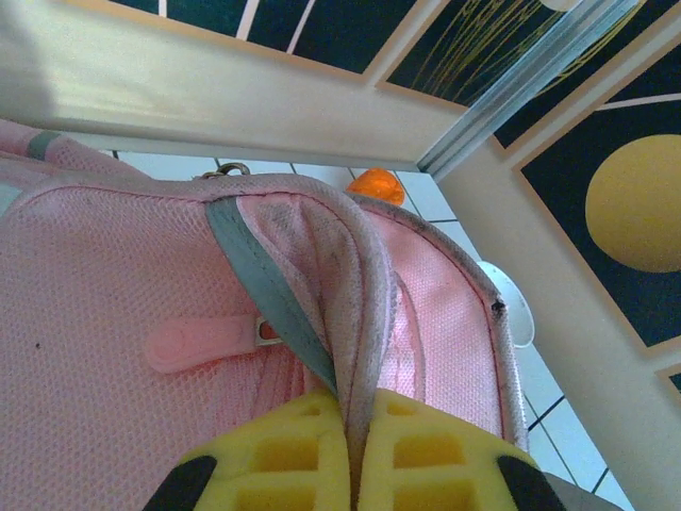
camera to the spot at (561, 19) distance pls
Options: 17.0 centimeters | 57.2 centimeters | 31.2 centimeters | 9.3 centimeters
57.2 centimeters
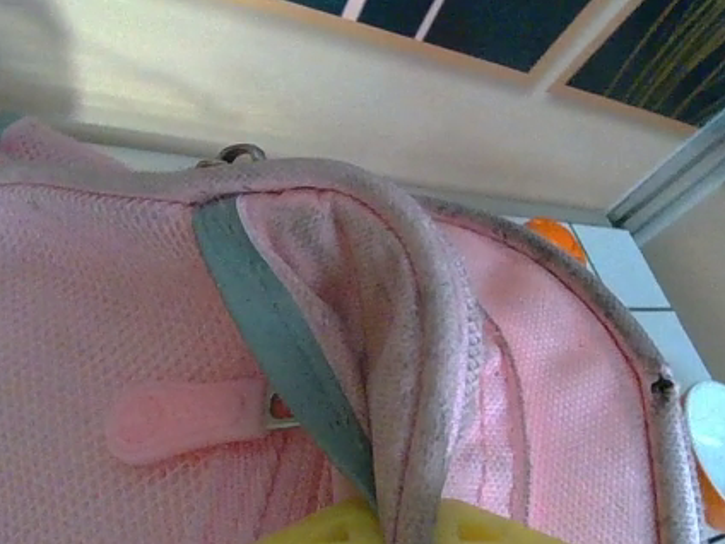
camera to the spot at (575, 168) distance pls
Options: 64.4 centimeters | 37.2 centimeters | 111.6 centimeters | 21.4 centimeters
64.4 centimeters
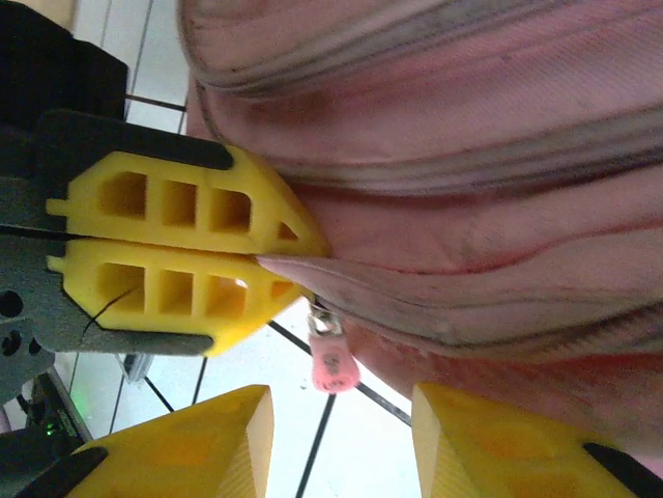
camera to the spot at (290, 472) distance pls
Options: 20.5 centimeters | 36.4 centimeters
20.5 centimeters
